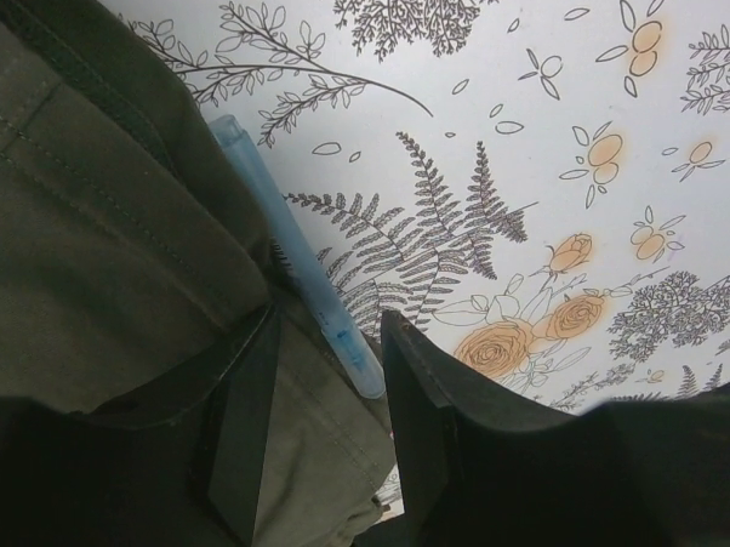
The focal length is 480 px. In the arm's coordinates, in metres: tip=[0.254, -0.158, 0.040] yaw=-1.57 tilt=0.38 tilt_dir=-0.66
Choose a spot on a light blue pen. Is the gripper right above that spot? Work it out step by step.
Light blue pen: pixel (340, 329)
Going straight down, the gripper lands at: (318, 289)
Gap right in the image ≈ 0.008 m
Gap up in the image ≈ -0.018 m
Image right, in the arm's axes = (cos(yaw), sin(yaw)) = (cos(-1.57), sin(-1.57)) = (0.001, -1.000)
Image up, in the arm's axes = (-sin(yaw), cos(yaw)) = (1.000, 0.001)
Move = gap right · image right + gap up · image up = 0.008 · (0.001, -1.000) + (-0.018) · (1.000, 0.001) = (-0.018, -0.008) m
Target = tip + move = (0.254, -0.158) + (-0.018, -0.008) = (0.236, -0.166) m
Length of the move = √((-0.018)² + (-0.008)²) = 0.01970 m
Lined up (within 0.02 m)? 0.01970 < 0.02, so yes
